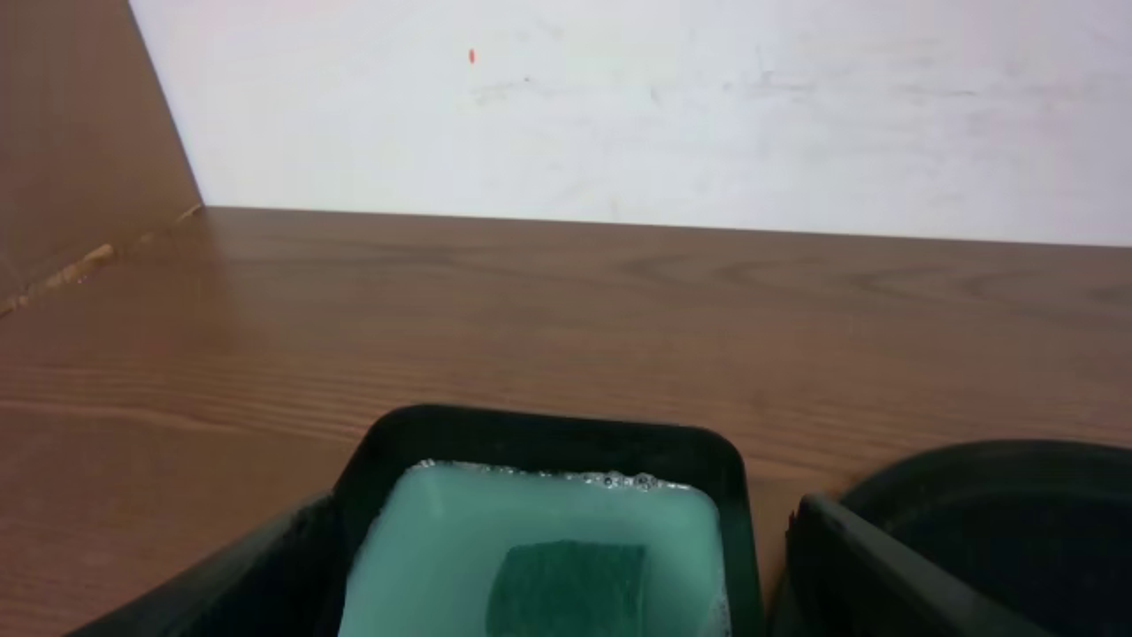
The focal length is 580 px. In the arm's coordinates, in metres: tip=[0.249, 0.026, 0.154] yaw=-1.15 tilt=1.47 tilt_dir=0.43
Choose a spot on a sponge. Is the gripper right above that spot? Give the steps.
Sponge: pixel (568, 590)
Going straight down, the gripper lands: below the image
Gap right in the image: about -0.001 m
Gap up in the image: about 0.077 m
Image right, in the arm's axes = (cos(yaw), sin(yaw)) = (cos(-1.15), sin(-1.15)) = (0.408, -0.913)
Image up, in the arm's axes = (-sin(yaw), cos(yaw)) = (0.913, 0.408)
Move = gap right * image right + gap up * image up = -0.001 * (0.408, -0.913) + 0.077 * (0.913, 0.408) = (0.070, 0.032) m
Goal = tip + move = (0.249, 0.026) + (0.070, 0.032) = (0.319, 0.058) m
Length of the move = sqrt(0.070^2 + 0.032^2) = 0.077 m
Lined up (within 0.02 m)? 0.077 >= 0.02, so no
